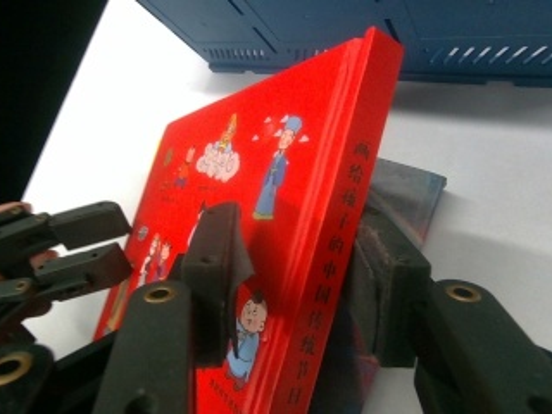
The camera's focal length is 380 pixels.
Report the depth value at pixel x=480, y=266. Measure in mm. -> I'd say 163 mm.
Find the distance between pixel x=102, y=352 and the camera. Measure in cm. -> I'd say 6.2 cm.
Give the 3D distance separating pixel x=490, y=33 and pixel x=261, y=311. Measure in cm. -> Estimated: 14.4 cm.
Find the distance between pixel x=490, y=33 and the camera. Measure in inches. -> The depth is 6.0 in.
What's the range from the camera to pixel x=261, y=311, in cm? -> Maybe 9.1 cm.
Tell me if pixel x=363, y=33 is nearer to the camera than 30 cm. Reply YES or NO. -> YES
